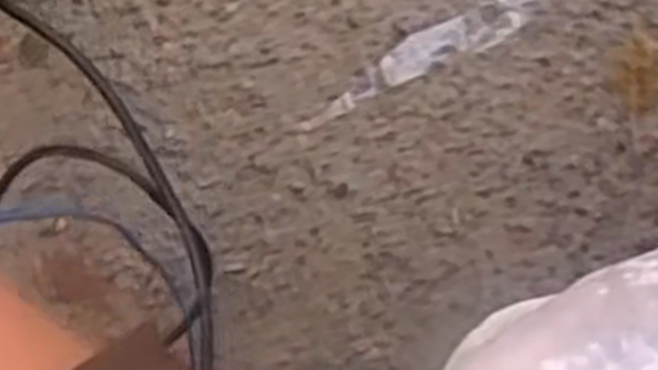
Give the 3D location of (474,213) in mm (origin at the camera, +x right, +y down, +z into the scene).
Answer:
(92, 18, 753)

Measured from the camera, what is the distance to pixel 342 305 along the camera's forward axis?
29.05 inches

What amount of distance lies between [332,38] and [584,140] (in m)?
0.175

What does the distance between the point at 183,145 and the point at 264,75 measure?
7.0 cm

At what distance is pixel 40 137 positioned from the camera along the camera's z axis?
29.88 inches

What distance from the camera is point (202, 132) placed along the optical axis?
2.499ft

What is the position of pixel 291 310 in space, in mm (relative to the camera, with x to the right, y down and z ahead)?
(-23, 77, 736)

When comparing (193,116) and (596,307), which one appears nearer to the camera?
(596,307)

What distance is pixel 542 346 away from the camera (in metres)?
0.371

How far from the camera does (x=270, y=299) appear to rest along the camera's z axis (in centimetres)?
73.7

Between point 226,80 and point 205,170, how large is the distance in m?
0.062

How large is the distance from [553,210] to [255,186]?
190 millimetres

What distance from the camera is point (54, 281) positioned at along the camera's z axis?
2.429 feet

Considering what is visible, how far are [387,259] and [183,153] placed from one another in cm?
14.6

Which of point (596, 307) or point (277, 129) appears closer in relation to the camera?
point (596, 307)

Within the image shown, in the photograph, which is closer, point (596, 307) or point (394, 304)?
point (596, 307)

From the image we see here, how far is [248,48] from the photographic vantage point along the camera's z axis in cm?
77.4

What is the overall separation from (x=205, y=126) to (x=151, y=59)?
5.8 centimetres

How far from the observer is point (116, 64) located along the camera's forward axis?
77.2cm

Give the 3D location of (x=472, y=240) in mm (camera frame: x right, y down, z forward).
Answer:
(90, 35, 749)

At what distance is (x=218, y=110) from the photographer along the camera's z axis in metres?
0.764
